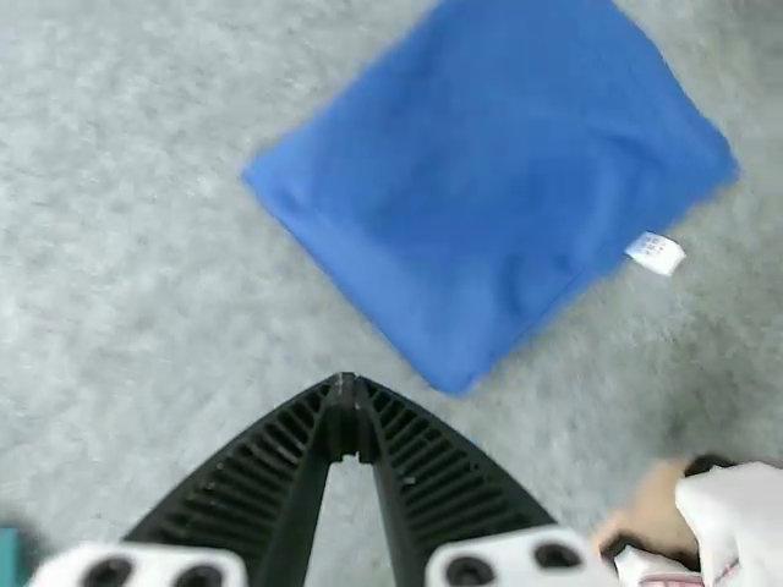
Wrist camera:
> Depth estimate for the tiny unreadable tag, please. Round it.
0.26 meters
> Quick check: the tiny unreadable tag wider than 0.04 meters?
nope
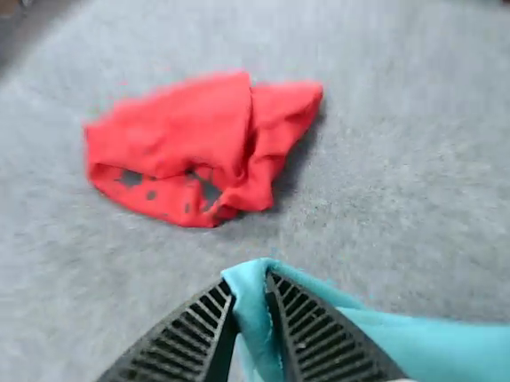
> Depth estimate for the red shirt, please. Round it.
0.33 meters
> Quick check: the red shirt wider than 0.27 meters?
nope
